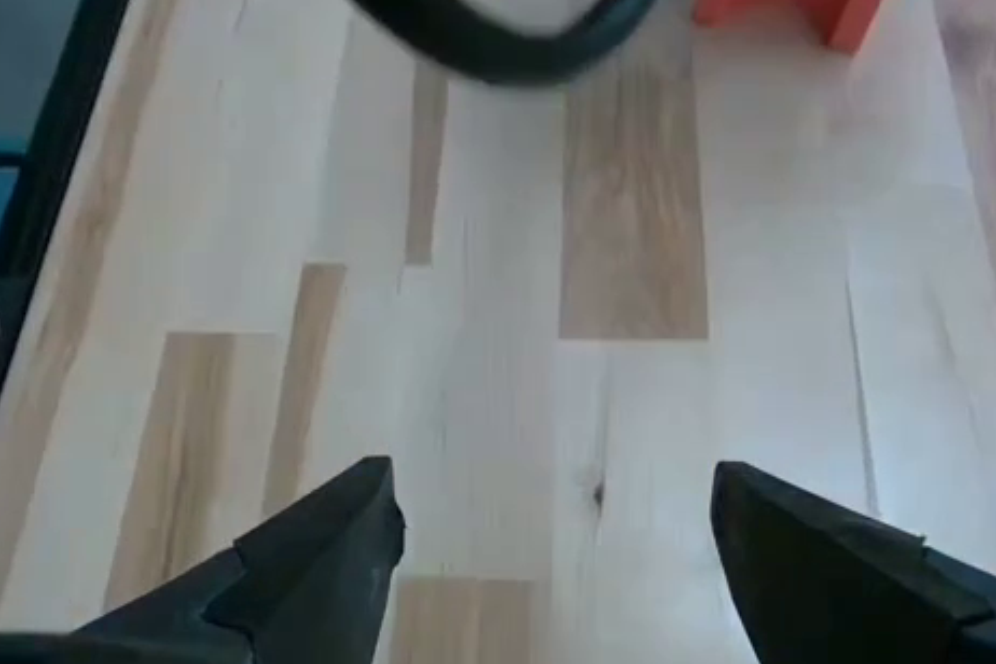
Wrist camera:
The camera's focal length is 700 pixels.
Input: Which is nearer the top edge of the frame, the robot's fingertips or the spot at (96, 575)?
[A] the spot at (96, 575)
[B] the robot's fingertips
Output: [B] the robot's fingertips
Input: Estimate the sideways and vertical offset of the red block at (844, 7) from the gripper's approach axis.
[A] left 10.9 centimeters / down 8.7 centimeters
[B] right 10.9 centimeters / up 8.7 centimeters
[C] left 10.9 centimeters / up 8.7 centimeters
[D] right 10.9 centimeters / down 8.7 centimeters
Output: [B] right 10.9 centimeters / up 8.7 centimeters
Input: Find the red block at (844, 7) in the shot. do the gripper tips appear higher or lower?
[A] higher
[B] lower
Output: [B] lower
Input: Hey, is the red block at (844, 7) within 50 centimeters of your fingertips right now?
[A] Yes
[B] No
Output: [A] Yes
